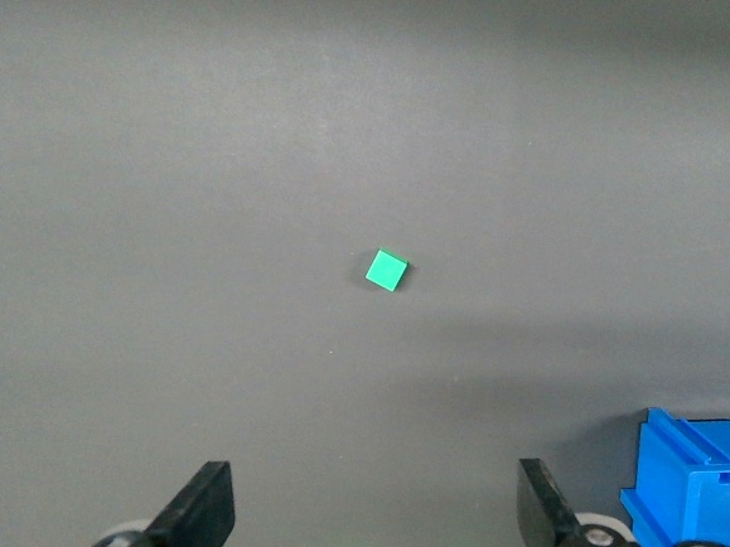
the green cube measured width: 3.8 cm
